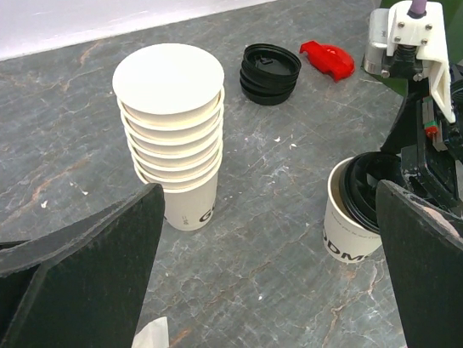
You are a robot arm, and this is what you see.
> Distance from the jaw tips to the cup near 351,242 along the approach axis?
0.080 m.
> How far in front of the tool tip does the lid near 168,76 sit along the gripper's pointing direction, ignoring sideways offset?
0.155 m.
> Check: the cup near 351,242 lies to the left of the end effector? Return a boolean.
False
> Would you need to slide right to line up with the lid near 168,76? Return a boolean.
False
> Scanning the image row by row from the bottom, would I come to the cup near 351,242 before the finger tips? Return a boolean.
True.
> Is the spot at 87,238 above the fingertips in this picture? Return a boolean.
False.
